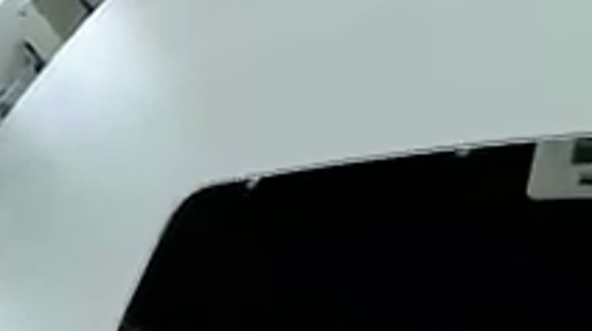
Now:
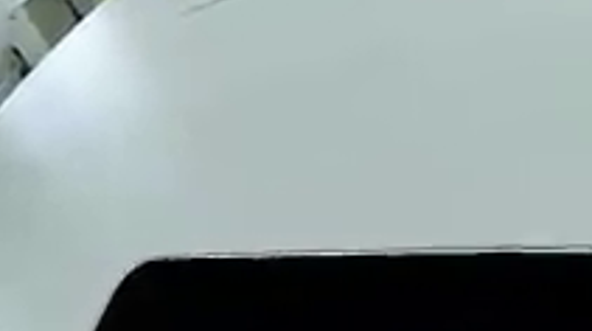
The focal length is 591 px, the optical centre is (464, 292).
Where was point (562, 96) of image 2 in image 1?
[573, 29]
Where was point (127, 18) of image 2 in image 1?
[140, 4]
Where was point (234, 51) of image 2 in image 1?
[256, 16]
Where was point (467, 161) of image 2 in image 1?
[487, 89]
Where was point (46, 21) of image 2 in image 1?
[57, 15]
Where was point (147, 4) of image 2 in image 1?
out of view
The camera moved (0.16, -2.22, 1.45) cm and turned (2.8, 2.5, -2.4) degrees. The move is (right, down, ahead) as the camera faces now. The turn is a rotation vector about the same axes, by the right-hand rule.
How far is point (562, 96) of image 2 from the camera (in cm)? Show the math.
Match in image 1: (573, 29)
Lens distortion: too large to triangulate
Estimated depth ≈ 23.7 cm
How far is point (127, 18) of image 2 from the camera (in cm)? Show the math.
Match in image 1: (140, 4)
Lens distortion: too large to triangulate
Estimated depth ≈ 63.5 cm
